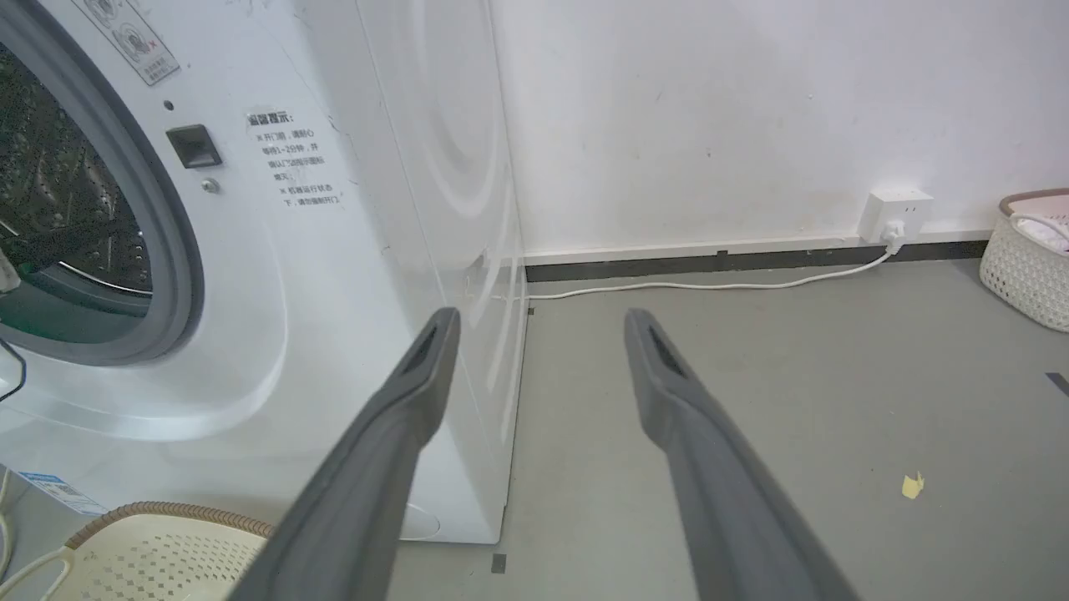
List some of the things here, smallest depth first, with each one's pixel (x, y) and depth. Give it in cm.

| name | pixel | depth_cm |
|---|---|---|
| white washing machine | [296, 187] | 20.6 |
| white plastic laundry basket | [138, 551] | 43.1 |
| yellow paper scrap | [911, 487] | 47.4 |
| white power socket | [911, 207] | 70.4 |
| white power cord | [893, 233] | 72.4 |

